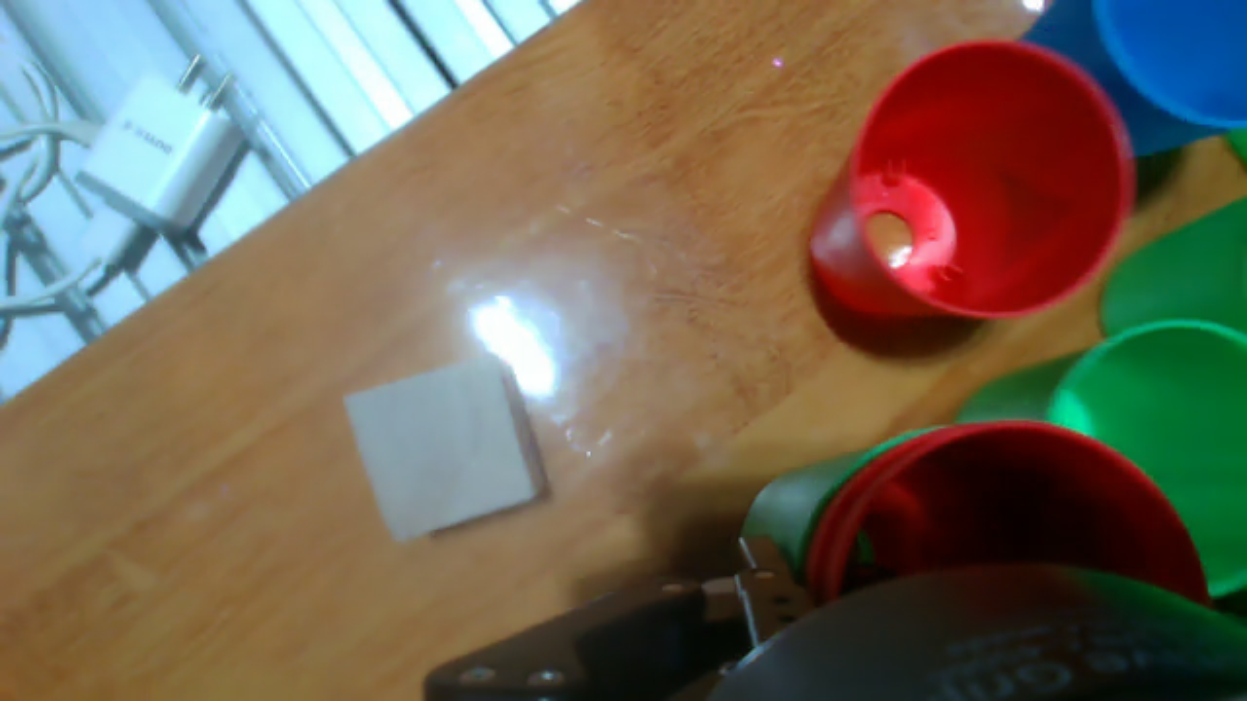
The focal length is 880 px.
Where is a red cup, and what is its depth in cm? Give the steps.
Location: (988, 158)
Opposite edges: (862, 134), (1104, 259)
Apparent size = sqrt((1104 - 862)**2 + (259 - 134)**2) = 272 px
Actual size ~ 8.8 cm
Distance = focal length * actual size / apparent size = 880 * 8.8 / 272 = 28.5 cm
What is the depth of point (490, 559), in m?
0.323
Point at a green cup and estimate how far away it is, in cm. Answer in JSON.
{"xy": [1150, 392], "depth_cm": 29.4}
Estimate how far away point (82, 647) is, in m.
0.317
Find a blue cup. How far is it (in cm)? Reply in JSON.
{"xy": [1158, 47], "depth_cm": 31.7}
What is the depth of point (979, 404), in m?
0.312
